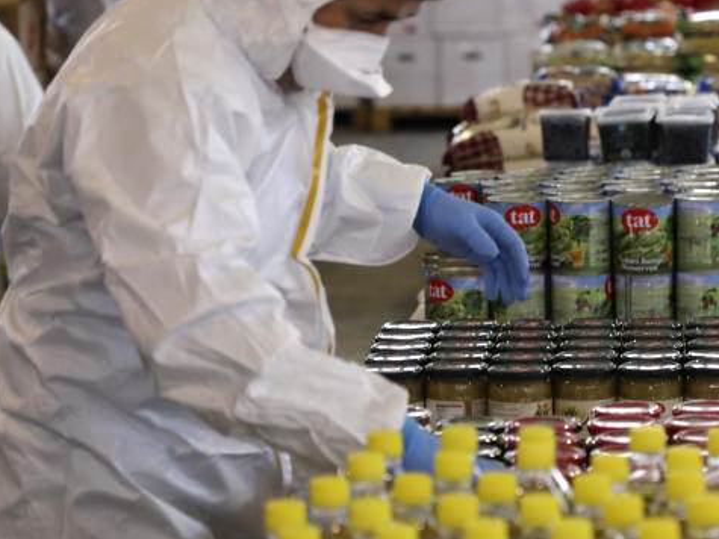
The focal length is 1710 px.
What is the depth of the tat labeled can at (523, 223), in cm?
313.5
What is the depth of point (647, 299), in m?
3.090
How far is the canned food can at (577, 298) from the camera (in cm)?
310.9
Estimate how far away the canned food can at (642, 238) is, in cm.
308.8
